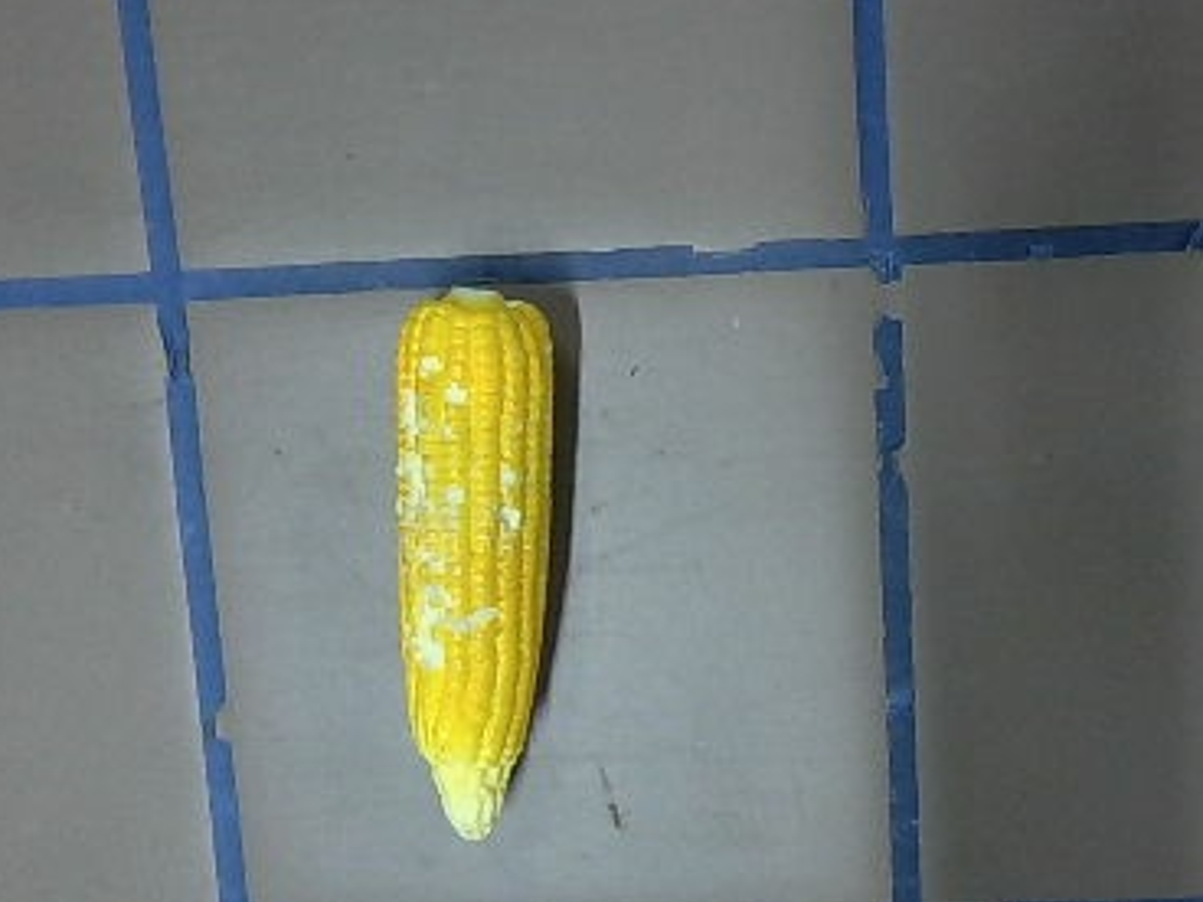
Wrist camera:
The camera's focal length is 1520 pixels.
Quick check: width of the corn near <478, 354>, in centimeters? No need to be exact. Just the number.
5
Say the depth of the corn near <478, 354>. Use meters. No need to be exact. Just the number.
0.46
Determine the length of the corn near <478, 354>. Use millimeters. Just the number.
181
